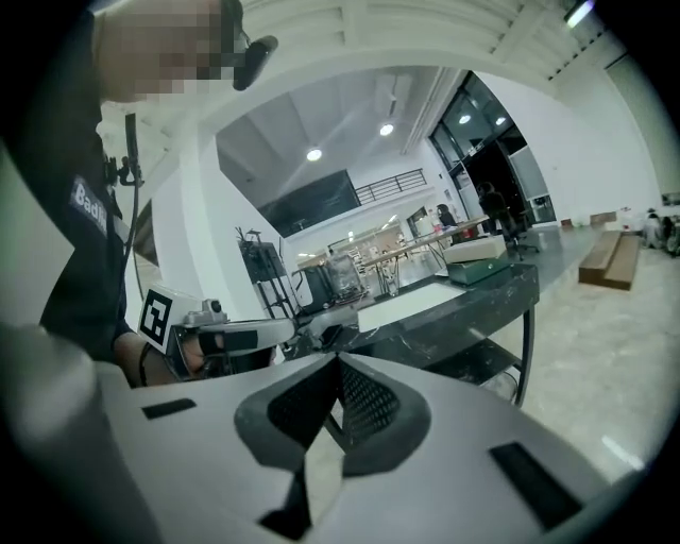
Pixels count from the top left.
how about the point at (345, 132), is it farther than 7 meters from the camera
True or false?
false
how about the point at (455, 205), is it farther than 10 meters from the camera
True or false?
false
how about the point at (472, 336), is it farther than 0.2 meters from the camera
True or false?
true
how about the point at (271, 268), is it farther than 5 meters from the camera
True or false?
false
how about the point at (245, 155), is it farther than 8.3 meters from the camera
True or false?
false
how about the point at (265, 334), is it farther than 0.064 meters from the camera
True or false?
true
